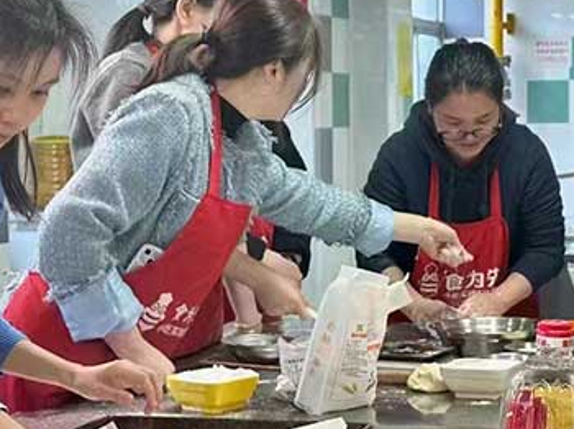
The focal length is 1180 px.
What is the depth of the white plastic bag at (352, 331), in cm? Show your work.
Edge pixels: (372, 272), (320, 414)
Physical span: about 22.9 cm
Span in the image = sqrt((372 - 320)^2 + (414 - 272)^2) = 151 px
Distance = focal length * physical span / span in the image = 1180 * 22.9 / 151 = 179.0 cm
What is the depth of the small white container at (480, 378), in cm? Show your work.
Edge pixels: (440, 366), (520, 366)
Physical span: about 12.7 cm
Span in the image = 520 - 440 = 80 px
Distance = focal length * physical span / span in the image = 1180 * 12.7 / 80 = 187.3 cm
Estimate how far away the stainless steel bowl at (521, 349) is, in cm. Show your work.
Edge pixels: (506, 348), (536, 348)
Physical span: about 5.4 cm
Span in the image = 536 - 506 = 30 px
Distance = focal length * physical span / span in the image = 1180 * 5.4 / 30 = 212.4 cm
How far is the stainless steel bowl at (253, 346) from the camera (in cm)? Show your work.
Edge pixels: (223, 345), (278, 348)
Physical span: about 10.1 cm
Span in the image = sqrt((278 - 223)^2 + (348 - 345)^2) = 55 px
Distance = focal length * physical span / span in the image = 1180 * 10.1 / 55 = 216.7 cm
